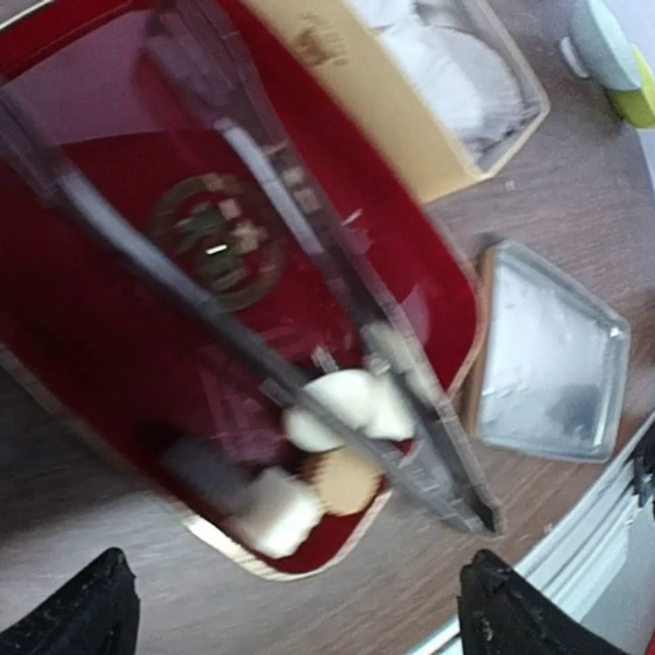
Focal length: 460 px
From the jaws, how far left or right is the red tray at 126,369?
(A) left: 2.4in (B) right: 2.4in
A
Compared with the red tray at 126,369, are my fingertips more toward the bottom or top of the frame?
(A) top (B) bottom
B
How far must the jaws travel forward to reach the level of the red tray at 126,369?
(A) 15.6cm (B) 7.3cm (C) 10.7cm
B
